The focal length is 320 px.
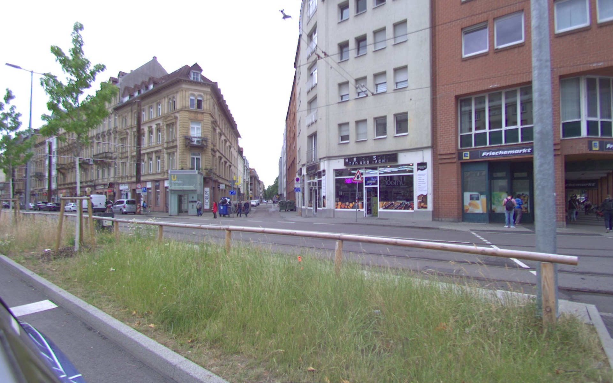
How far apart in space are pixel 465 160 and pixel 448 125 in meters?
2.23

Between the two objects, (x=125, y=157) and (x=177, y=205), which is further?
(x=125, y=157)

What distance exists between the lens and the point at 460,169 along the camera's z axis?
61.5 ft

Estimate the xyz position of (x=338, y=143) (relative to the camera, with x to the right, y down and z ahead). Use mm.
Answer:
(2721, -3398, 23592)

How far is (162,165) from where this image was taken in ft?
132

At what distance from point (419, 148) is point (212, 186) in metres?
27.0

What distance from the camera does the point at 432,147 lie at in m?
19.6

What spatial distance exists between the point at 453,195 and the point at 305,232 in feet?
31.8

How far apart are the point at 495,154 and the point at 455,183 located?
2.55m

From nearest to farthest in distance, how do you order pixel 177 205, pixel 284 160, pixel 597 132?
pixel 597 132, pixel 177 205, pixel 284 160

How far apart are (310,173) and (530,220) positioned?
50.5 ft

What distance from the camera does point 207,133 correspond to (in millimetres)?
38958

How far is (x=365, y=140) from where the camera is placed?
22.5 m

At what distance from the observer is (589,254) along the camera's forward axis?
845 cm

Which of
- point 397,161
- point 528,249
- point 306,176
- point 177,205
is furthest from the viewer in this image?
point 177,205

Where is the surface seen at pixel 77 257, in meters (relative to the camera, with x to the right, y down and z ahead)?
(-4.59, 1.33, 6.52)

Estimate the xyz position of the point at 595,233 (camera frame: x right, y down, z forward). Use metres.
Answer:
(12.85, 1.85, 13.94)

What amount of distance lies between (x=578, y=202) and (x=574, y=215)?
2.77 feet

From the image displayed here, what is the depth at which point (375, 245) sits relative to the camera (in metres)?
10.3

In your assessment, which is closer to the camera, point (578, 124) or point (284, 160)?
point (578, 124)

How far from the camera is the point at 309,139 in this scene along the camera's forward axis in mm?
28104

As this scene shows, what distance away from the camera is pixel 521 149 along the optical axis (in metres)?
16.8

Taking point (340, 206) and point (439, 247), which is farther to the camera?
point (340, 206)
